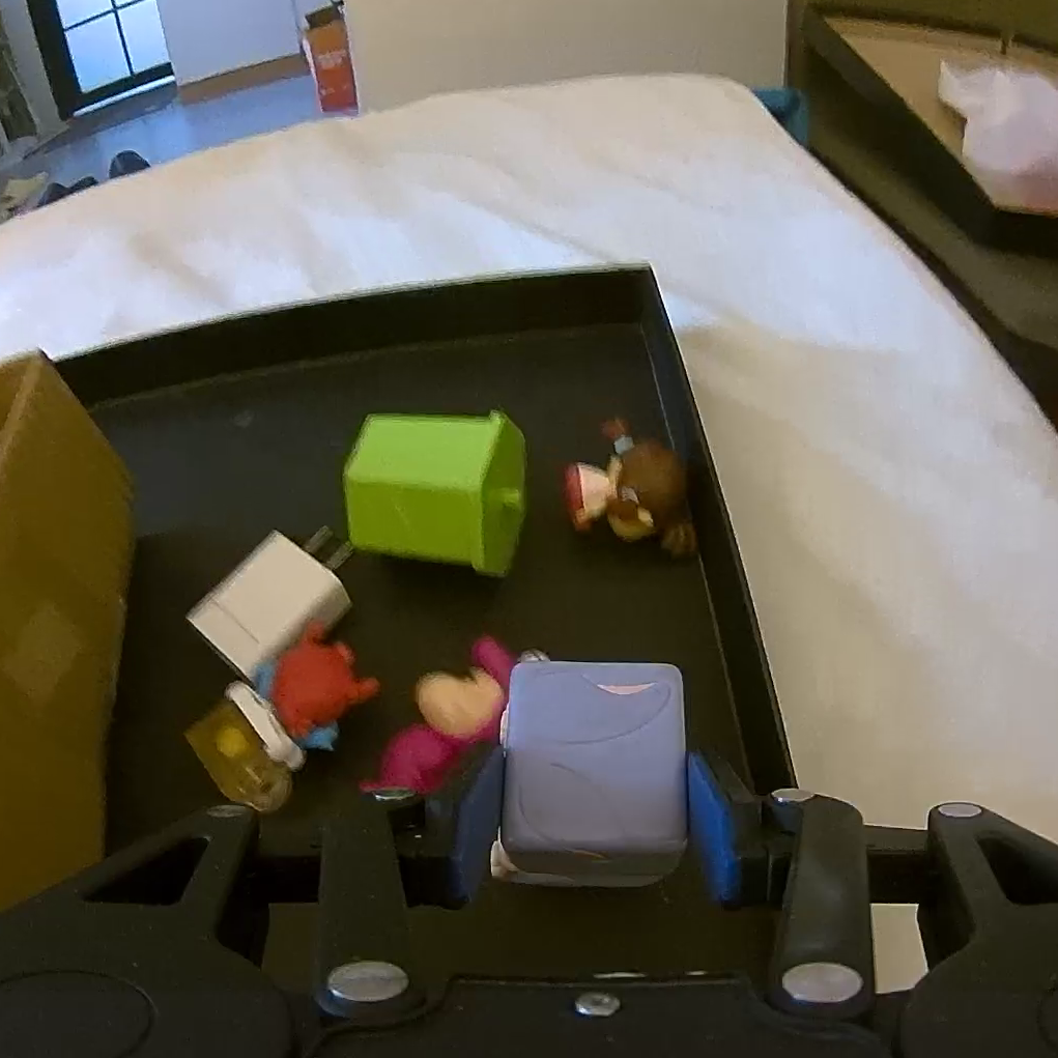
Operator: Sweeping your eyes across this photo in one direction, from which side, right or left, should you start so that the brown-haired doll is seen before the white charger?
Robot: right
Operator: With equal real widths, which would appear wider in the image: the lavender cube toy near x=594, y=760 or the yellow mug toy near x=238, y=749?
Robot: the lavender cube toy
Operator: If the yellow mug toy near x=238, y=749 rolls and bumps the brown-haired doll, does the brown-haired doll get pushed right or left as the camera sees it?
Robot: right
